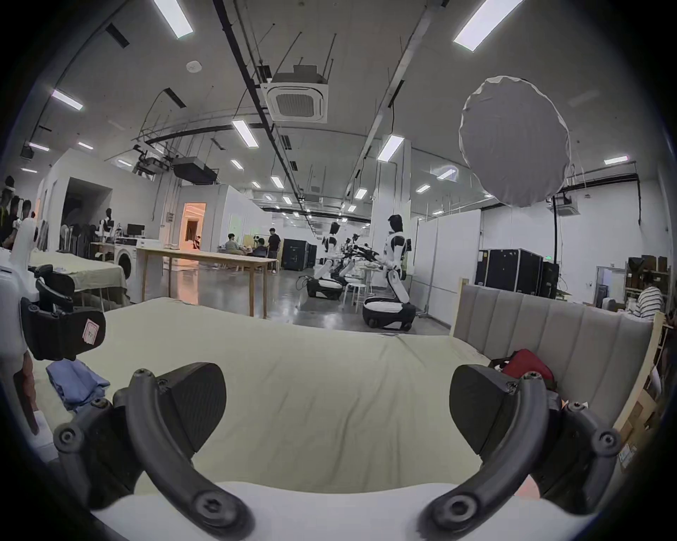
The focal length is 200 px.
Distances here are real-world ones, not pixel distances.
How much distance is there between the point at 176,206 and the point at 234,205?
2441mm

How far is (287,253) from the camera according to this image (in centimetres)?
708.1

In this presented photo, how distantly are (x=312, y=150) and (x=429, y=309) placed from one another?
632.9cm

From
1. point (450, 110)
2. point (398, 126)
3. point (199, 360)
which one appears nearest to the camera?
point (199, 360)

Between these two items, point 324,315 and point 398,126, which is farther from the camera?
point 398,126

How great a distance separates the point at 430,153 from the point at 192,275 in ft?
26.378

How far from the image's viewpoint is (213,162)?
18.992 ft

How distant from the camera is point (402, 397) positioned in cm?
52.0

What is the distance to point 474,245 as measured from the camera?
230.3 centimetres

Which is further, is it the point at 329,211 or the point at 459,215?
the point at 329,211

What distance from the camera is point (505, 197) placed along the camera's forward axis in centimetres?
95.6

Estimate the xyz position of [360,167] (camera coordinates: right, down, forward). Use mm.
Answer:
(798, -3707, 6573)

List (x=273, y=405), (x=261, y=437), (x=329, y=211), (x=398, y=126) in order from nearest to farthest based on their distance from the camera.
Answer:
(x=261, y=437) → (x=273, y=405) → (x=398, y=126) → (x=329, y=211)

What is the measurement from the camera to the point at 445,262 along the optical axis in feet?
9.628

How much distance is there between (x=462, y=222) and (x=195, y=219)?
26.893ft

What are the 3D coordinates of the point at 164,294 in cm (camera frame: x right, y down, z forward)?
(-262.4, 35.8, 226.7)

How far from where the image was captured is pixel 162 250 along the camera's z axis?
1.663 meters

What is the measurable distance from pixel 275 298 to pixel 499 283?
4.465m

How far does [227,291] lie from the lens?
356.6cm

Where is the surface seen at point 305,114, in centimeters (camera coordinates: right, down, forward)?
(-56.5, -267.0, 270.8)

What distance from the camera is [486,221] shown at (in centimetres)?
663.1

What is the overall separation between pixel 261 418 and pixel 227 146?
8.163m

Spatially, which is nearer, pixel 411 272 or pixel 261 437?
pixel 261 437
